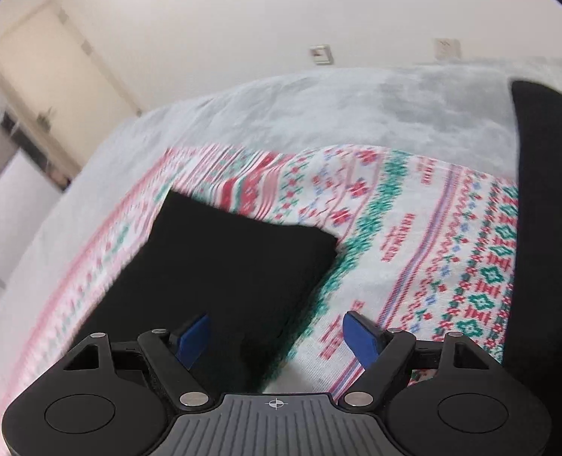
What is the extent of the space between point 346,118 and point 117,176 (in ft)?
1.63

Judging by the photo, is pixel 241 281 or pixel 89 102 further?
pixel 89 102

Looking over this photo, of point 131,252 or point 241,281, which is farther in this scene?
point 131,252

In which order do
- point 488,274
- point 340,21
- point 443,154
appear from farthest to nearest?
point 340,21
point 443,154
point 488,274

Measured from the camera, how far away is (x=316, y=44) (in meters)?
0.96

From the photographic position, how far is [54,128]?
59.54 inches

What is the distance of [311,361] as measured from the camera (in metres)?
0.15

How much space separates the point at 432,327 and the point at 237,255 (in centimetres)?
15.2

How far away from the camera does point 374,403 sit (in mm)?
53

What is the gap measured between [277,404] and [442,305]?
12.3 cm

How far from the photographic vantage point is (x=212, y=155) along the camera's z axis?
36.2cm

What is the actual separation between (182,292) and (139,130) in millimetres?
666

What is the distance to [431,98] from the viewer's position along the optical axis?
24.3 centimetres

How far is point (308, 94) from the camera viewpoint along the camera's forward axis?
350 millimetres

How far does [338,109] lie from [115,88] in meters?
2.25

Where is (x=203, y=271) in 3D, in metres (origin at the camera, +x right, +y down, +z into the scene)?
(-0.065, 0.036, 0.231)

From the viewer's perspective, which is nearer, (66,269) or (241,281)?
(241,281)

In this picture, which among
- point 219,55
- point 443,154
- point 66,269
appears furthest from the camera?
point 219,55

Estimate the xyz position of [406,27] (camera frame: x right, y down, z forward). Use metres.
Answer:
(0.414, -0.682, 0.706)

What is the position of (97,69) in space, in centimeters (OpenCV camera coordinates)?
(-141.5, -128.7, 162.8)

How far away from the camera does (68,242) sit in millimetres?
469

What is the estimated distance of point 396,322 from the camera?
0.469 feet

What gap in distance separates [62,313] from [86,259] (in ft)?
0.32
